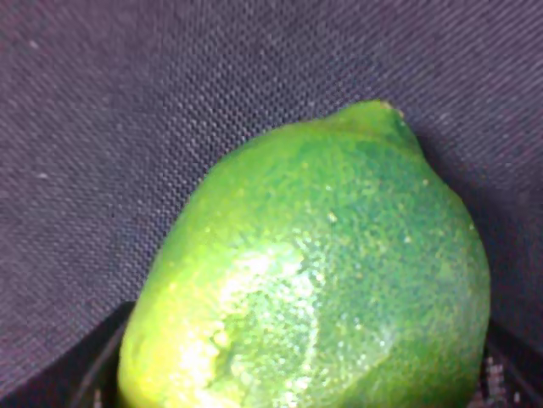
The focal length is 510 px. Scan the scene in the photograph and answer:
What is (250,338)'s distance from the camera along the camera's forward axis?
80 millimetres

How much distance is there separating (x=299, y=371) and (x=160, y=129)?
3.31 inches

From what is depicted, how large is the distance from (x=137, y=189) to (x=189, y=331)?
0.233 ft

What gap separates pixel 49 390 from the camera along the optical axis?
93 mm

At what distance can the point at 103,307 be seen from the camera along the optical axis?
0.15m

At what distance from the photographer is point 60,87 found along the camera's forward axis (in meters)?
0.14

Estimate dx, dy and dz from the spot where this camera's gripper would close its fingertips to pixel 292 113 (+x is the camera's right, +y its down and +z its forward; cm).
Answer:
(0.2, -5.6, 2.1)

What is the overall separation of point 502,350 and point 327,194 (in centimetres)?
5.4

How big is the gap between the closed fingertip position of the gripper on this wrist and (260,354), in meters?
0.04

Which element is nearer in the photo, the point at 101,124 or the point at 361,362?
the point at 361,362

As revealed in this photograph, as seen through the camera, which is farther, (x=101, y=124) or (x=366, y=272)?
(x=101, y=124)

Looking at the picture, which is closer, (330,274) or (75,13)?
(330,274)

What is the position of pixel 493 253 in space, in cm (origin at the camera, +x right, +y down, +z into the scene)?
(6.5, 1.4, 15.0)

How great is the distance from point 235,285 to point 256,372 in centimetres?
1.4

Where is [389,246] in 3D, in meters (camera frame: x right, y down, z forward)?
(0.019, 0.006, 0.082)

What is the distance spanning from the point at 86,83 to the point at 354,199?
0.291 feet

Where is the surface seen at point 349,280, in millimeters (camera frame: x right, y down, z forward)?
(13, 12, 81)

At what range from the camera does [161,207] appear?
0.14 meters

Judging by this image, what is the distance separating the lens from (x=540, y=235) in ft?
0.49

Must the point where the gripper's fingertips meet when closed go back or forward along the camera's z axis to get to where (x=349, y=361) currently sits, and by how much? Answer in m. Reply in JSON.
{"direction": "back", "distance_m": 0.041}

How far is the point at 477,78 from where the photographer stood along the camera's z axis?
141 millimetres

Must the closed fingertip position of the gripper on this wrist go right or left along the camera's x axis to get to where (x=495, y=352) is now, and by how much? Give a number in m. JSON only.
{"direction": "right", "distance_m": 0.042}

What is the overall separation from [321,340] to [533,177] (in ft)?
0.33

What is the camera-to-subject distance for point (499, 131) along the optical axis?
144 mm

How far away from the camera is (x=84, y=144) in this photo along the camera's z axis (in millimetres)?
140
